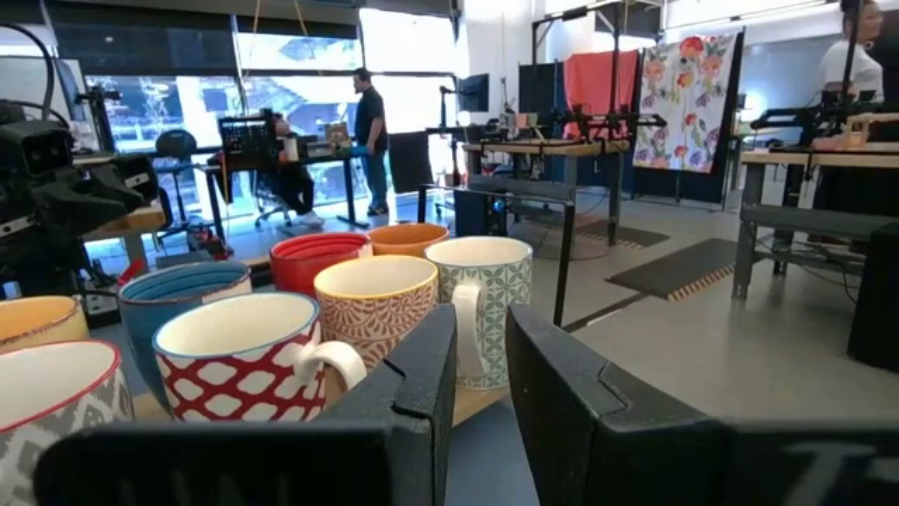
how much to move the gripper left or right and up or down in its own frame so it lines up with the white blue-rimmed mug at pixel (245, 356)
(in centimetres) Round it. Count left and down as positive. (11, 7)
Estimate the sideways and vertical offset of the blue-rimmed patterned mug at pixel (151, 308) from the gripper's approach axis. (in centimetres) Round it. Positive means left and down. (21, 8)
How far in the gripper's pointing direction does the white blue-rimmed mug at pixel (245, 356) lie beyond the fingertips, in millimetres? 96
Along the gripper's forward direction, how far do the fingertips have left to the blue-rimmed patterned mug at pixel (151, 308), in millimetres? 168
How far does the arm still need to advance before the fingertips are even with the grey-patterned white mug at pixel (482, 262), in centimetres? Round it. 23
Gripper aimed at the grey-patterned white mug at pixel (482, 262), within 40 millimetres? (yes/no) No
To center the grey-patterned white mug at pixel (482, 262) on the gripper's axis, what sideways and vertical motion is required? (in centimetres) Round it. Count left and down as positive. (-2, 7)
